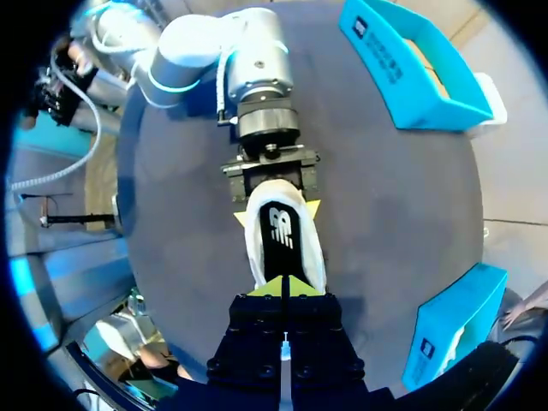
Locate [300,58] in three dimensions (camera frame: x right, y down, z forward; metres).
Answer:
(0.033, -0.332, 0.289)

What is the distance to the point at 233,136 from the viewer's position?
292mm

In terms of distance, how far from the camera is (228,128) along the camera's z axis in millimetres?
292

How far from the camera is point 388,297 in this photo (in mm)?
297

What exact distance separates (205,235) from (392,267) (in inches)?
14.07

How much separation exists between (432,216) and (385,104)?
261 millimetres

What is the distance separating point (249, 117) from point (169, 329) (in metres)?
0.470

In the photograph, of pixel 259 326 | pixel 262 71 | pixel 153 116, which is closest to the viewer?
pixel 259 326

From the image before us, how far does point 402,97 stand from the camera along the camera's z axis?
234 mm

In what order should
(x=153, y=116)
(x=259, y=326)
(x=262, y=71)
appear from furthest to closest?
(x=153, y=116), (x=262, y=71), (x=259, y=326)

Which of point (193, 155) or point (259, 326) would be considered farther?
point (193, 155)

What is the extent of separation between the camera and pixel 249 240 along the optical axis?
8.20 inches

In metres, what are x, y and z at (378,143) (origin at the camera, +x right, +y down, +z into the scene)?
(0.176, -0.127, 0.292)

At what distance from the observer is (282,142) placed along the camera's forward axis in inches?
7.68

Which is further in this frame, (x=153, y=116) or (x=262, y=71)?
(x=153, y=116)

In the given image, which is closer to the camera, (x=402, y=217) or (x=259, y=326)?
(x=259, y=326)

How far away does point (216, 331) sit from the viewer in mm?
296

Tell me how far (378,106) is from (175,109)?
429 millimetres

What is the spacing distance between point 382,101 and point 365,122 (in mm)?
83

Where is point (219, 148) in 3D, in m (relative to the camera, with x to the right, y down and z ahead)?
(-0.118, -0.110, 0.292)

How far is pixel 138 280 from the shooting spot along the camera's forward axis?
292 mm

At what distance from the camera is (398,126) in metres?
0.282

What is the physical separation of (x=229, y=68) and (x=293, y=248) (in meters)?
0.280
